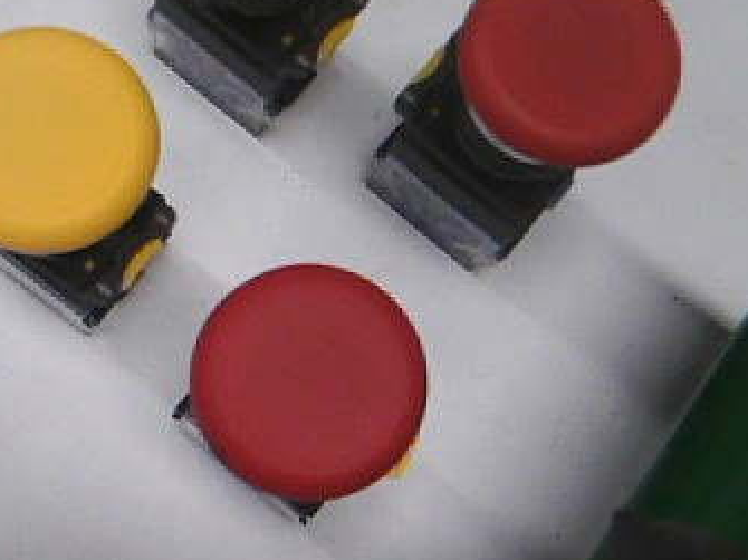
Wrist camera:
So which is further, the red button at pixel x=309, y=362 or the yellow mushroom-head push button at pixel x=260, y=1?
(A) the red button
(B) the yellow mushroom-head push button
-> B
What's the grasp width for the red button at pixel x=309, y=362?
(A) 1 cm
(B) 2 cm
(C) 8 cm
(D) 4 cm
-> D
